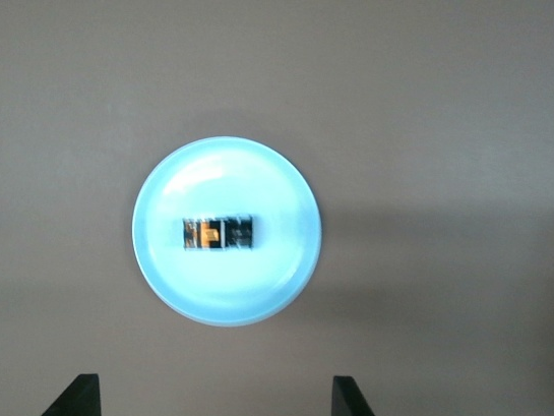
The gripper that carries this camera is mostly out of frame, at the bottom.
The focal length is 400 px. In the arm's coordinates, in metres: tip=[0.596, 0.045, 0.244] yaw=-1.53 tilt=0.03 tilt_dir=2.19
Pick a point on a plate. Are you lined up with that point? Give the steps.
Plate: pixel (229, 295)
Where the gripper would land: (237, 283)
Error right in the image ≈ -0.009 m
Error up in the image ≈ -0.013 m
Image right, in the arm's axes = (cos(yaw), sin(yaw)) = (cos(-1.53), sin(-1.53)) = (0.041, -0.999)
Image up, in the arm's axes = (-sin(yaw), cos(yaw)) = (0.999, 0.041)
Move = error right · image right + error up · image up = -0.009 · (0.041, -0.999) + (-0.013) · (0.999, 0.041) = (-0.013, 0.008) m
Target = tip + move = (0.596, 0.045) + (-0.013, 0.008) = (0.583, 0.053) m
Distance to move = √((-0.013)² + 0.008²) = 0.015 m
Lined up (within 0.02 m)? 0.015 < 0.02, so yes
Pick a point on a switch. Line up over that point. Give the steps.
Switch: pixel (216, 234)
Where the gripper would land: (237, 283)
Error right in the image ≈ -0.019 m
Error up in the image ≈ 0.053 m
Image right, in the arm's axes = (cos(yaw), sin(yaw)) = (cos(-1.53), sin(-1.53)) = (0.041, -0.999)
Image up, in the arm's axes = (-sin(yaw), cos(yaw)) = (0.999, 0.041)
Move = error right · image right + error up · image up = -0.019 · (0.041, -0.999) + 0.053 · (0.999, 0.041) = (0.052, 0.021) m
Target = tip + move = (0.596, 0.045) + (0.052, 0.021) = (0.648, 0.066) m
Distance to move = √(0.052² + 0.021²) = 0.056 m
Lined up before the move (within 0.02 m)? 0.056 ≥ 0.02, so no
